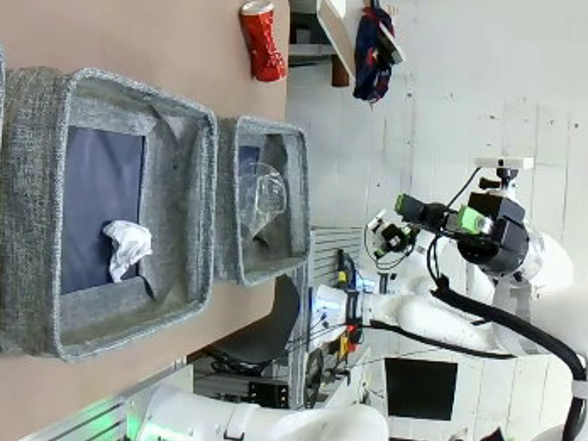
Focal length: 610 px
- the spot at (x=541, y=145) distance from lens (metres): 3.47
- the spot at (x=402, y=226) camera depth (metres): 1.90
- the spot at (x=470, y=129) range from camera (metres): 3.62
- range to the spot at (x=322, y=363) (metres): 2.31
